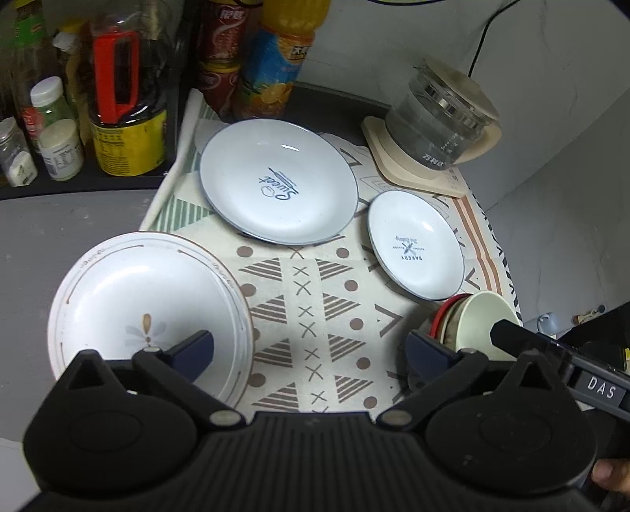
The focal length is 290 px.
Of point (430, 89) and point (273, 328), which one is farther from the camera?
That would be point (430, 89).
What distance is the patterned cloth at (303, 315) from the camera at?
30.6 cm.
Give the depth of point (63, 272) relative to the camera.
The camera is 23.0 cm from point (63, 272).
